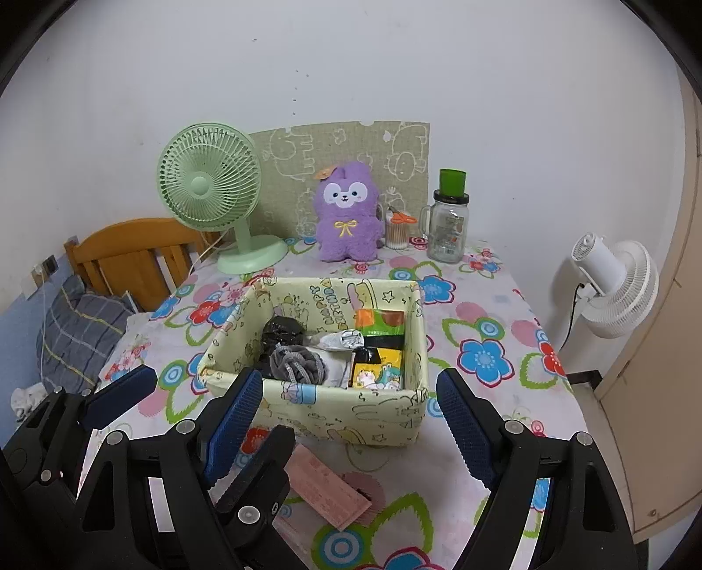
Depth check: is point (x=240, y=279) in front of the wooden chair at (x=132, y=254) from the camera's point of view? yes
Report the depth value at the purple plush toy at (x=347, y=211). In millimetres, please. 516 mm
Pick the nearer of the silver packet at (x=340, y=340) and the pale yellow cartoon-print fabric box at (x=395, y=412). the pale yellow cartoon-print fabric box
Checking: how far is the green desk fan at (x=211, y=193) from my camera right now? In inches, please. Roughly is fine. 16 in
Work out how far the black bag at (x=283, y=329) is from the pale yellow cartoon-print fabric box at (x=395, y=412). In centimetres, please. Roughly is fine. 16 cm
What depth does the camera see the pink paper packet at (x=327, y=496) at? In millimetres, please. 192 mm
